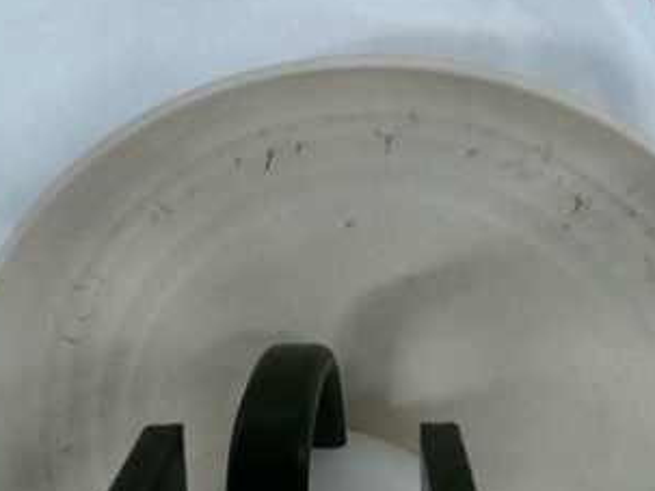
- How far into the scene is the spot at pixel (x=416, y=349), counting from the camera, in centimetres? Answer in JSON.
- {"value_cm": 24}
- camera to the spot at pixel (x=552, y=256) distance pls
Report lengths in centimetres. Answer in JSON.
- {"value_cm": 22}
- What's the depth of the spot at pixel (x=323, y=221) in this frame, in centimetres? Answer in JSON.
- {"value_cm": 23}
